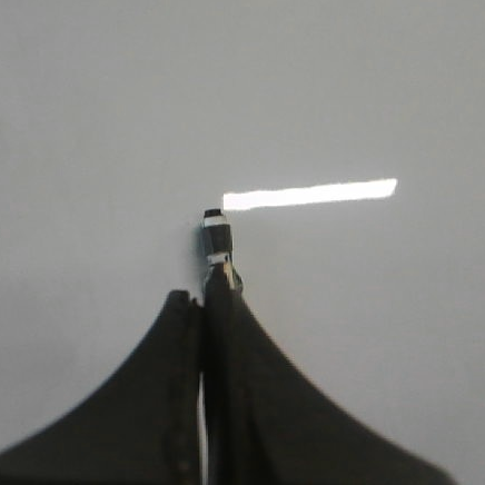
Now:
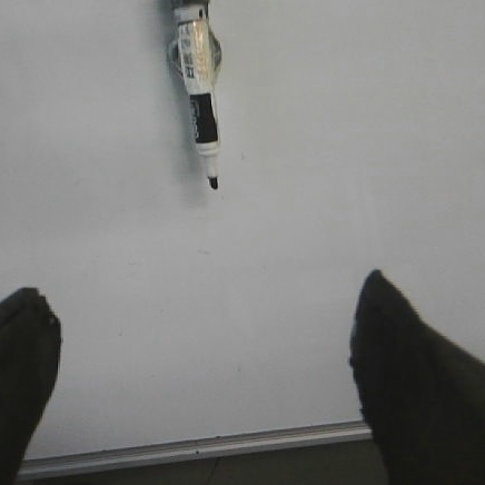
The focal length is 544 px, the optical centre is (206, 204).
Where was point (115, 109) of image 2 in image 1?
hidden
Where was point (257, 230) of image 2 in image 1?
hidden
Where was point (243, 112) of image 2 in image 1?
hidden
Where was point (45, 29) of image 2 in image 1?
[114, 271]
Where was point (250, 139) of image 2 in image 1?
hidden
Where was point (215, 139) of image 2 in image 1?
hidden
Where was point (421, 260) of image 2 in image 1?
hidden
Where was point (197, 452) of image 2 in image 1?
out of view
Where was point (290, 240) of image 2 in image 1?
hidden
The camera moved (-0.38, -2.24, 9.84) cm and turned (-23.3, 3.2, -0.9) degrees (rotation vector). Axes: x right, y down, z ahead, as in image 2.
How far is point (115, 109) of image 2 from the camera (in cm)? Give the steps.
Match in image 1: hidden, so can't triangulate
Depth by eye: about 32.5 cm
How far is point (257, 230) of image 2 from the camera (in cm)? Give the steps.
Match in image 1: hidden, so can't triangulate
Depth by eye: about 36.1 cm
